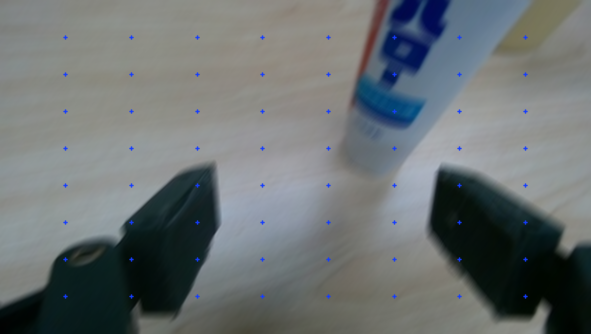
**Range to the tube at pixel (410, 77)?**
Somewhere near 4.3 in.

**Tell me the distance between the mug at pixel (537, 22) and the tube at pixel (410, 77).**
Approximately 7.3 in.

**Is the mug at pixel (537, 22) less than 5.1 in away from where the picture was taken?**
No.

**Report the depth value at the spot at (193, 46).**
8.5 in or so.

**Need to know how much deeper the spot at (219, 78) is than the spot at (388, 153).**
Depth difference is 2.1 in.

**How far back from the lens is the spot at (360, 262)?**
Approximately 5.5 in.

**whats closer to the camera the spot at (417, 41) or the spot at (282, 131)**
It's the spot at (417, 41).

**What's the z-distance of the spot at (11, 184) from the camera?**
About 5.8 in.

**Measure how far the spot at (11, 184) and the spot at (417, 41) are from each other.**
About 7.6 in, straight-line.

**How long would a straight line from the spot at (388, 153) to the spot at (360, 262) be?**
Roughly 2.1 in.

